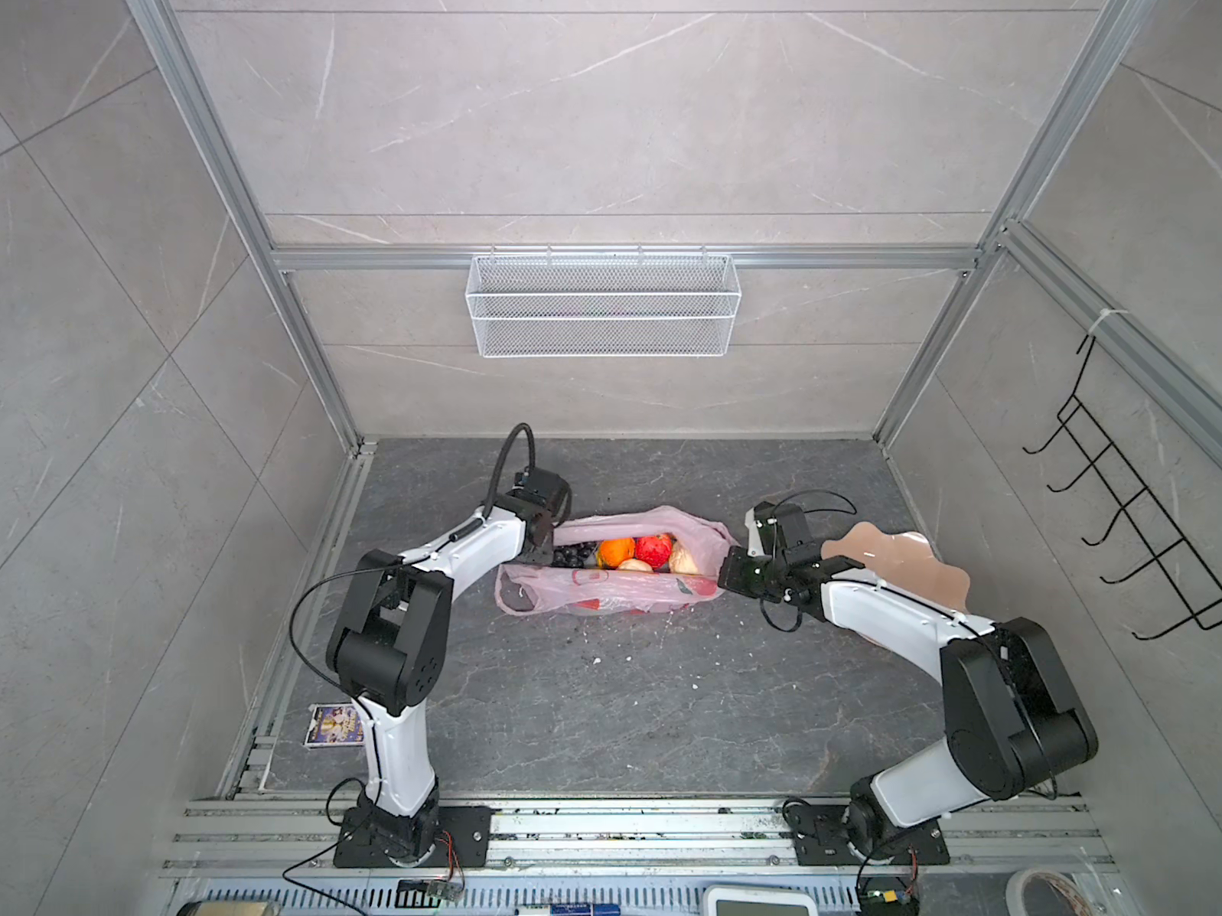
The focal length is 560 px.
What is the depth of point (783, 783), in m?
0.796
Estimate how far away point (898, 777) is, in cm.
61.4
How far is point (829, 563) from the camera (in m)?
0.688
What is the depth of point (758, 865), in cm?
73.8
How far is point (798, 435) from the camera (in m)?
1.246
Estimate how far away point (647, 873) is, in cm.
72.4
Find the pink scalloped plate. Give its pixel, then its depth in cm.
(908, 559), 99.4 cm
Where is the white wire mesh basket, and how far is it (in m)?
(505, 321), 1.007 m
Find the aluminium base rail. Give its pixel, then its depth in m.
(532, 842), 0.760 m
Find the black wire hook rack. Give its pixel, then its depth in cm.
(1111, 467), 73.9 cm
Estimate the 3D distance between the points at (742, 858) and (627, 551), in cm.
47.5
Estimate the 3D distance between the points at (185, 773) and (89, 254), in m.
0.671
